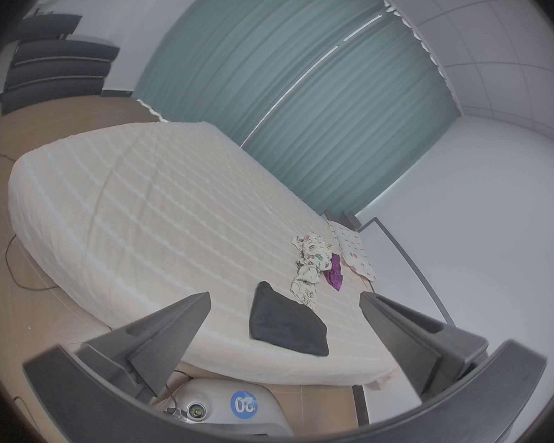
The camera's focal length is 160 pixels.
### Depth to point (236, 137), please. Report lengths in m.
1.63

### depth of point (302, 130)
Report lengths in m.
1.57

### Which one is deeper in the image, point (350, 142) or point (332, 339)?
point (350, 142)

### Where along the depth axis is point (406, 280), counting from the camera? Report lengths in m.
1.06

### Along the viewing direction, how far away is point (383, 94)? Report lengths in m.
1.26

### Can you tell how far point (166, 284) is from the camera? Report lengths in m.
0.31

